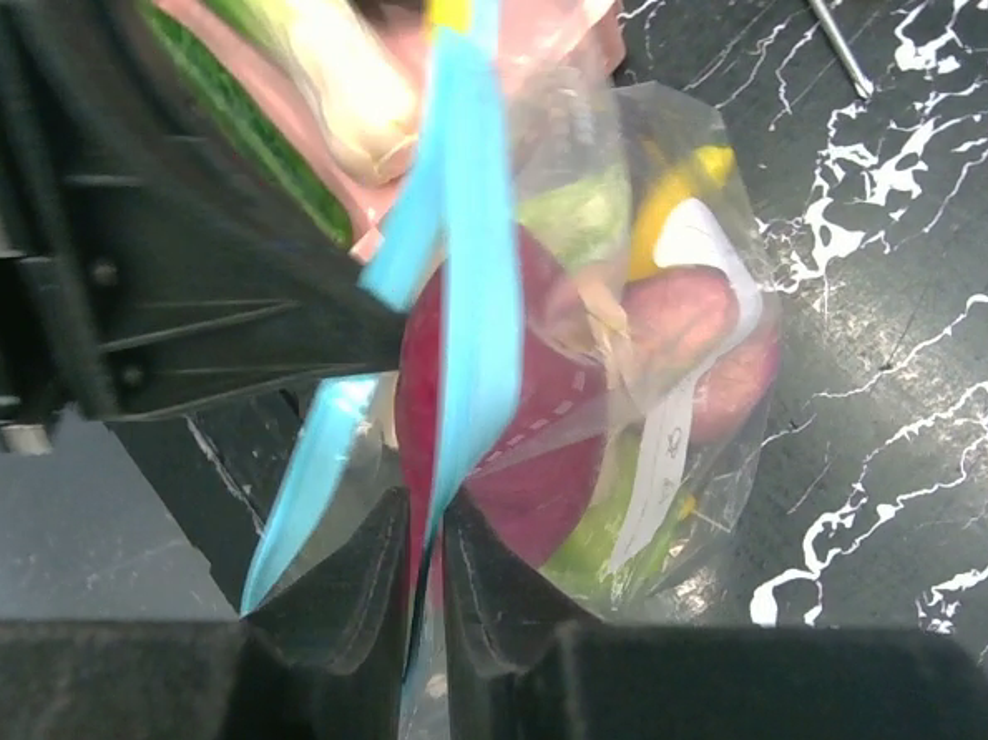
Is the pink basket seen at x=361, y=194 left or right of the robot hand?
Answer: left
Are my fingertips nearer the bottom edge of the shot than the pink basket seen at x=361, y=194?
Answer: yes
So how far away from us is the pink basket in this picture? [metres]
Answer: 0.407 metres
